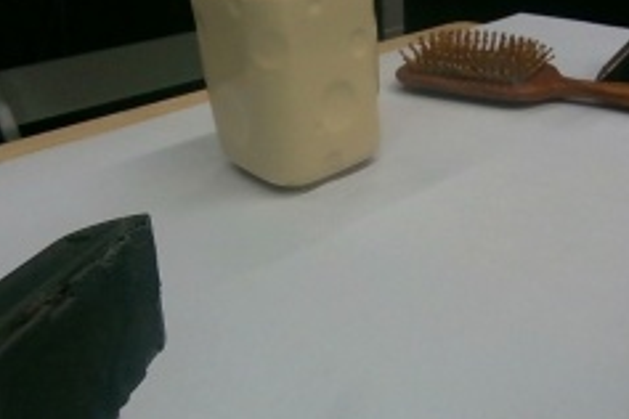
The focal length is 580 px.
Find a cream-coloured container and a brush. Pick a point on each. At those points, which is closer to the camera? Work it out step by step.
Cream-coloured container: pixel (285, 30), depth ≈ 28.7 cm
Brush: pixel (489, 64), depth ≈ 44.7 cm
Depths: 28.7 < 44.7
Closer: cream-coloured container
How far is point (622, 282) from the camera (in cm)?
25.3
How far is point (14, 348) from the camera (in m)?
0.061
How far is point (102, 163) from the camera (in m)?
0.386
